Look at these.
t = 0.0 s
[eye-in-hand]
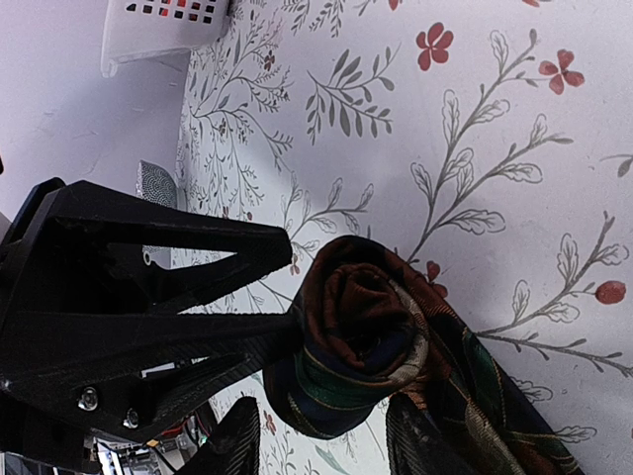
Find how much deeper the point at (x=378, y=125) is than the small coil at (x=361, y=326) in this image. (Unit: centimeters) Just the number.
2.7
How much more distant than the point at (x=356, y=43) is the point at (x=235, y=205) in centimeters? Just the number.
12.1
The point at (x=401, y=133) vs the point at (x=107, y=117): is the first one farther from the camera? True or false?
False.
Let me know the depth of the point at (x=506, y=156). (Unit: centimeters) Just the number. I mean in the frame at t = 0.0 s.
8.1
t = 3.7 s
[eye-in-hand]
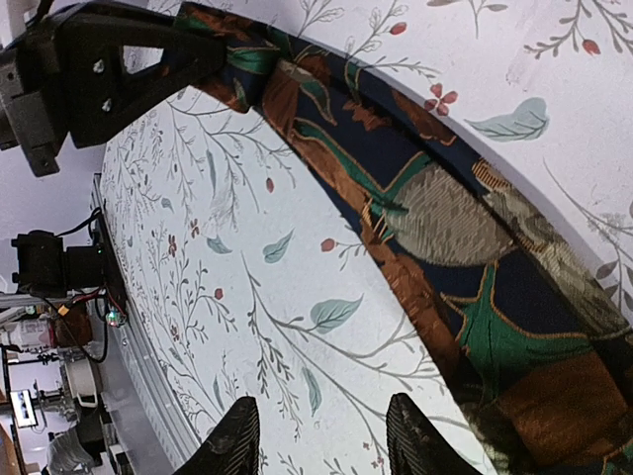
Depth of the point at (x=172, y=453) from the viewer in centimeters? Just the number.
31.0
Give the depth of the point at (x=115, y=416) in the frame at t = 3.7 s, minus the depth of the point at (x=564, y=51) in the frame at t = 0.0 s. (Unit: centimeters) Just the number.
51.8
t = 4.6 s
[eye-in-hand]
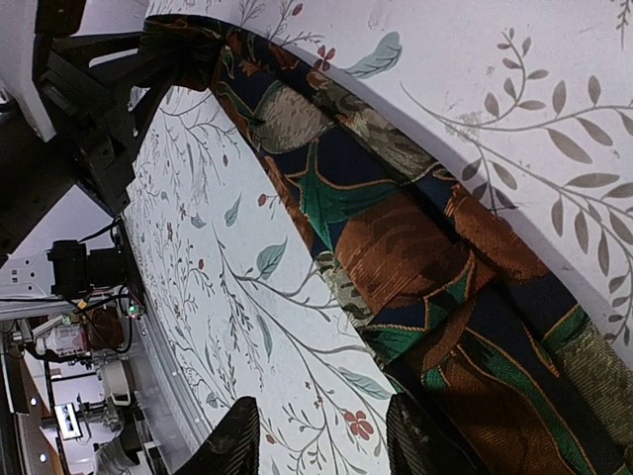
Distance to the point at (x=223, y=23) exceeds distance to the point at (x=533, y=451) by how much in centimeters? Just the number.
10.0
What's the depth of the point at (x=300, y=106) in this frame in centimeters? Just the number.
12.5
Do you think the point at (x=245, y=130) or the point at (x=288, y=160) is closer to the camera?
point at (x=288, y=160)
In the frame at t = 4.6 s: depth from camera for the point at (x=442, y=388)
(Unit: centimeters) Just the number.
8.4
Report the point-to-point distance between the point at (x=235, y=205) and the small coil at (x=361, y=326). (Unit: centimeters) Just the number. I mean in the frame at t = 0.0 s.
17.8
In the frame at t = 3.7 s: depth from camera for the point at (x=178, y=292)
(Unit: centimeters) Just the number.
25.7
